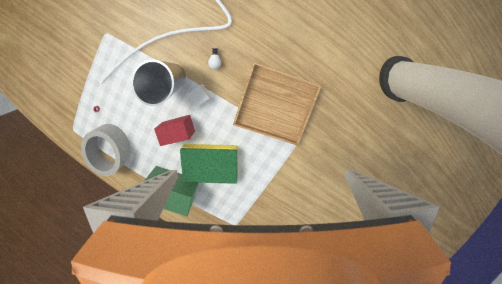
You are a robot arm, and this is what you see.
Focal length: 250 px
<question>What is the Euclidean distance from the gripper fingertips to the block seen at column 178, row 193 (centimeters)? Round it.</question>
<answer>31cm.</answer>
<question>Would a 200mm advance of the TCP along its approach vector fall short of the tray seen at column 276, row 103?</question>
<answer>Yes.</answer>
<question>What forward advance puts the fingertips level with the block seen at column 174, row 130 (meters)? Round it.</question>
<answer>0.25m.</answer>
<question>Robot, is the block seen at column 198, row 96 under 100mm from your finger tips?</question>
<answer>No.</answer>
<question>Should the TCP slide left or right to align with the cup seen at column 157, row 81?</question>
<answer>Left.</answer>
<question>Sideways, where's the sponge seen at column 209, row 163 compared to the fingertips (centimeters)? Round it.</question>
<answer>9cm to the left.</answer>
